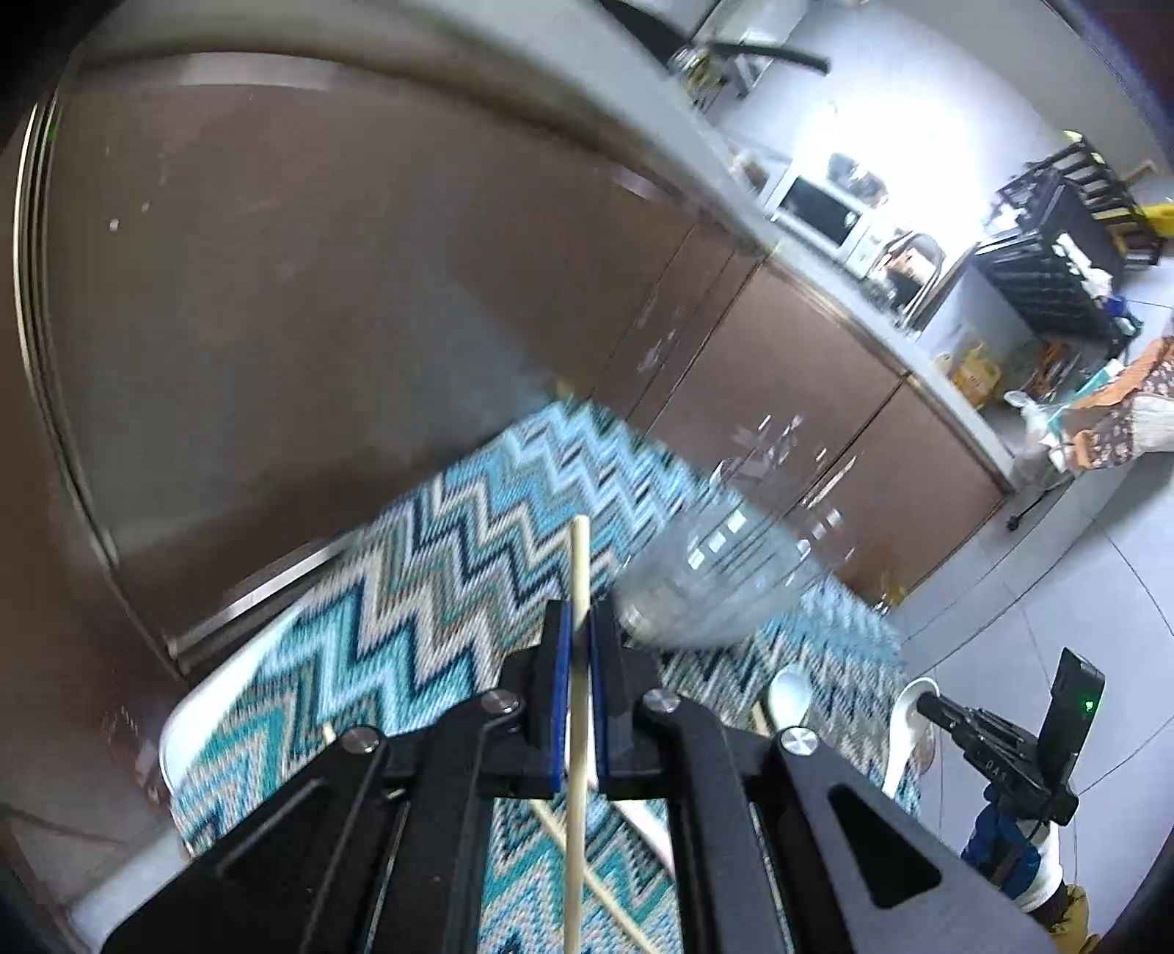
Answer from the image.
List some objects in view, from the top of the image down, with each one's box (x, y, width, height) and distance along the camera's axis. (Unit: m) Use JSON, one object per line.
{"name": "white microwave", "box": [767, 165, 125, 112], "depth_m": 1.130}
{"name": "brown cabinet", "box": [650, 266, 248, 243], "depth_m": 0.991}
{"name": "brown cabinet", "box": [806, 384, 196, 218], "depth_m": 0.928}
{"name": "clear plastic container", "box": [613, 487, 241, 162], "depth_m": 0.267}

